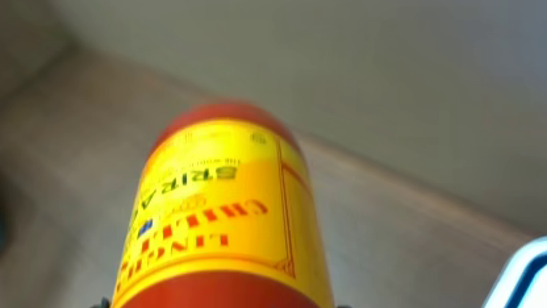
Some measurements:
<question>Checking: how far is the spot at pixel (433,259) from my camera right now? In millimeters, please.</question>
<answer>339</answer>
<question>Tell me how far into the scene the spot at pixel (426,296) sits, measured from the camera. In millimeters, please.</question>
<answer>323</answer>
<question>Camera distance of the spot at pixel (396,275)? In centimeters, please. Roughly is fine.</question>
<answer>34</answer>
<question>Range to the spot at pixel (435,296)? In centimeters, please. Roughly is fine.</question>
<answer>32</answer>
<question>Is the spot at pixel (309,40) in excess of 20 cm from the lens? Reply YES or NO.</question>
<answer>YES</answer>
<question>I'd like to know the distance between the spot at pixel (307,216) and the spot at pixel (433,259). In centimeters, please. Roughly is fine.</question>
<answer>28</answer>
